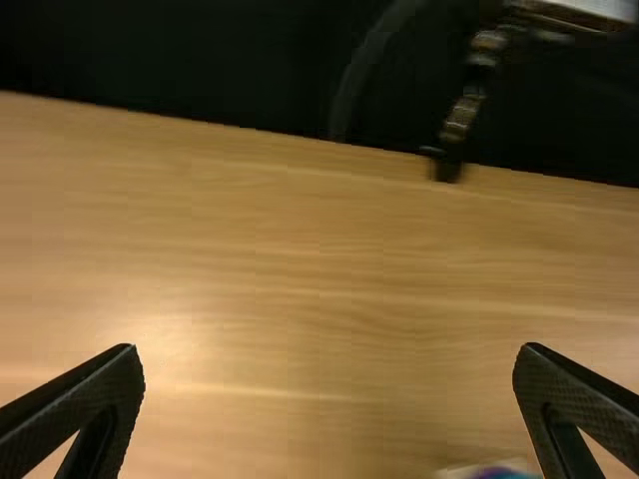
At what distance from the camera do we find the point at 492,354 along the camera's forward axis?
16.42 inches

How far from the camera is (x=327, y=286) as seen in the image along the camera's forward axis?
433mm

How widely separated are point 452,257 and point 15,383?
46.2 centimetres

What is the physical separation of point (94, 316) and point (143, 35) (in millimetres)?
368

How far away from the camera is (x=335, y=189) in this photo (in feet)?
1.69

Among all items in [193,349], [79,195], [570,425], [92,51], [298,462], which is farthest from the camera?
[92,51]

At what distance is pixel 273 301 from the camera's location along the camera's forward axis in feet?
1.36

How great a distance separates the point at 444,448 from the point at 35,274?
0.43 m

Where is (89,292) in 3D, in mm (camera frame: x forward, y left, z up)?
(388, 234, -56)

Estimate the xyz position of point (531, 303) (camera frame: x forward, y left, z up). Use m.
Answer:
(0.461, -0.248, -0.079)

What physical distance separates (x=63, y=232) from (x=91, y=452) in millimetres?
434

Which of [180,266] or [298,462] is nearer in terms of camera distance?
[298,462]

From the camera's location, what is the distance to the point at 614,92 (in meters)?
0.60

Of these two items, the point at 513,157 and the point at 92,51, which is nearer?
the point at 92,51

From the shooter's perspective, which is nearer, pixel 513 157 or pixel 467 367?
pixel 467 367

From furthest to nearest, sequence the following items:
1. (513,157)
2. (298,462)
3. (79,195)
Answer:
(513,157) > (79,195) > (298,462)

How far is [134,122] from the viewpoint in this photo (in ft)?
1.73

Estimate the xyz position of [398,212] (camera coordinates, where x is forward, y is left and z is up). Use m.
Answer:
(0.510, -0.099, 0.033)

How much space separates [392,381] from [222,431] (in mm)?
166

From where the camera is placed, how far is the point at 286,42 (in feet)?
1.72

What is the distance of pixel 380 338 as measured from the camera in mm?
408

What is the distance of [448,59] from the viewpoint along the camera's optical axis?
542 mm

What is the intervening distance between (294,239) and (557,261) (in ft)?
1.12
